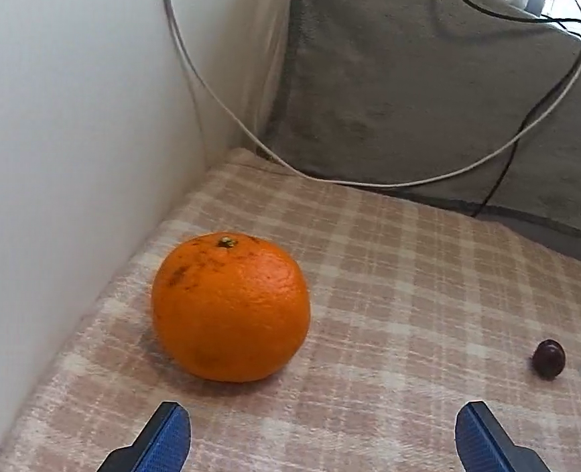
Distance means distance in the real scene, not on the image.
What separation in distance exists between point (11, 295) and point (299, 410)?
134 millimetres

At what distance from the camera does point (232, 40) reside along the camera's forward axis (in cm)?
29.8

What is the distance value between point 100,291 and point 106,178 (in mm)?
62

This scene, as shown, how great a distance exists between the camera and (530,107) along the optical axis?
302mm

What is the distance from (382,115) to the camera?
34.7 centimetres

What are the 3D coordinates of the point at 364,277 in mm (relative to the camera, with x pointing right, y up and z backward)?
(46, -26, -255)

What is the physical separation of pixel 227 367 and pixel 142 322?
6.3 cm

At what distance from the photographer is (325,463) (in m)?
0.15

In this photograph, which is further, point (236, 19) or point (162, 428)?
point (236, 19)

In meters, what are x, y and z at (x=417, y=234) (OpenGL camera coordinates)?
(0.098, 0.003, -0.310)

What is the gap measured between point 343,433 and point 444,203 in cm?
26.7

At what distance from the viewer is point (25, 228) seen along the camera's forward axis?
0.457 ft

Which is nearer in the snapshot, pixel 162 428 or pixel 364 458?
pixel 162 428

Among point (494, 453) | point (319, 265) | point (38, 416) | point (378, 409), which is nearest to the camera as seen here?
point (494, 453)

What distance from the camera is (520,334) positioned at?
233mm

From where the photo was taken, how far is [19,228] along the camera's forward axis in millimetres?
135

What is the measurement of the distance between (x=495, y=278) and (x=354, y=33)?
0.744 ft

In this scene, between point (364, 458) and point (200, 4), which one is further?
point (200, 4)

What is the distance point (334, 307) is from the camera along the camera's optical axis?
0.23 meters

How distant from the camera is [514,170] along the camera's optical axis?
0.34 metres

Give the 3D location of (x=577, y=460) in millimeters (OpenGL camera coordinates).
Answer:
(153, -115, -155)

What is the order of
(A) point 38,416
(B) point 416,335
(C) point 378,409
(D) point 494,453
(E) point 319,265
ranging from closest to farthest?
(D) point 494,453 → (A) point 38,416 → (C) point 378,409 → (B) point 416,335 → (E) point 319,265

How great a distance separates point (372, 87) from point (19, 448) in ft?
1.15
